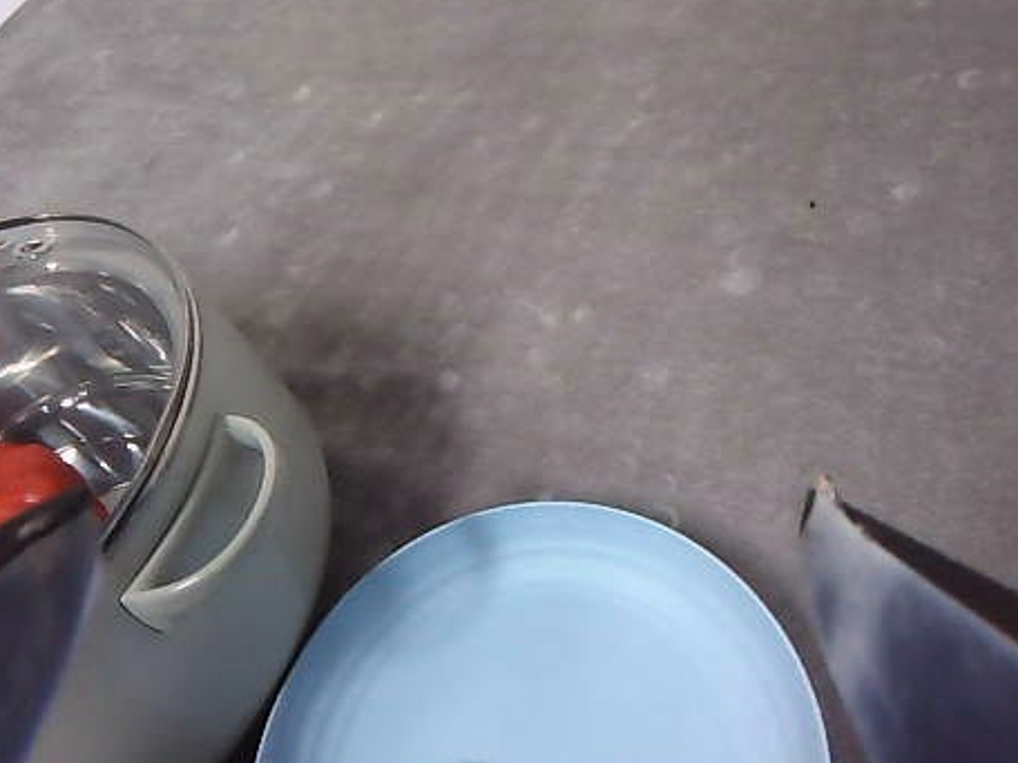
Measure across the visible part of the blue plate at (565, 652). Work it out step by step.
Real size ≈ 19.0 cm
Edge pixels: (286, 680), (807, 680)
Size in pixels = 807 − 286 = 521 px
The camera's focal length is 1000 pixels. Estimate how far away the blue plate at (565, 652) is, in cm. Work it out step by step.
Distance from the camera = focal length × real size ÷ size in pixels = 1000 × 19.0 ÷ 521 = 36.5 cm
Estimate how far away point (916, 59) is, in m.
0.53
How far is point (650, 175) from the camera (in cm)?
54.0
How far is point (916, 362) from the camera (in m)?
0.41
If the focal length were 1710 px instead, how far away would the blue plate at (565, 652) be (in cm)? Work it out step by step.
Distance from the camera = focal length × real size ÷ size in pixels = 1710 × 19.0 ÷ 521 = 62.4 cm
